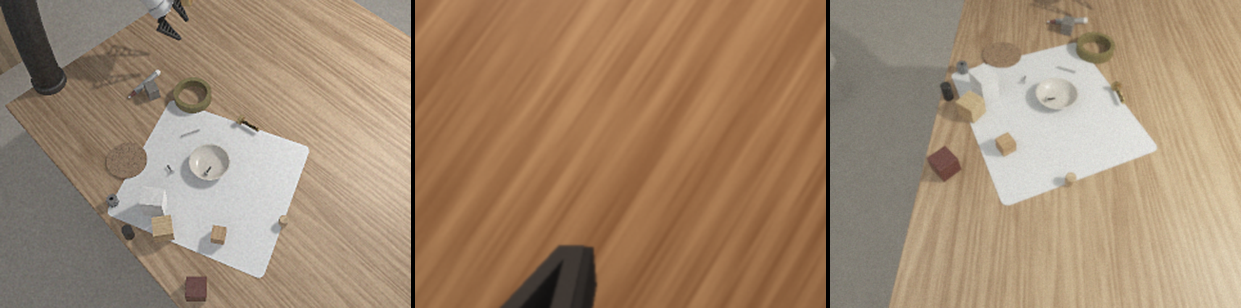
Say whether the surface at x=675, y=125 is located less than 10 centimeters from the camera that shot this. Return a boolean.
false

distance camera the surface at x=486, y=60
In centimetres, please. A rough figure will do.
20 centimeters from the camera.

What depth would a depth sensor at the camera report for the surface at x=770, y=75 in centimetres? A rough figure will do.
Its depth is about 19 centimeters.

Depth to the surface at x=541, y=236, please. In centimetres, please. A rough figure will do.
Estimated at 19 centimeters.

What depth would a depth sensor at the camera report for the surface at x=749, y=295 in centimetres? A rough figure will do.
It's 18 centimeters away.

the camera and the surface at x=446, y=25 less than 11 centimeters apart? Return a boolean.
false

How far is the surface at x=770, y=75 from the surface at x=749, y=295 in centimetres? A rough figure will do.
Around 9 centimeters, point to point.

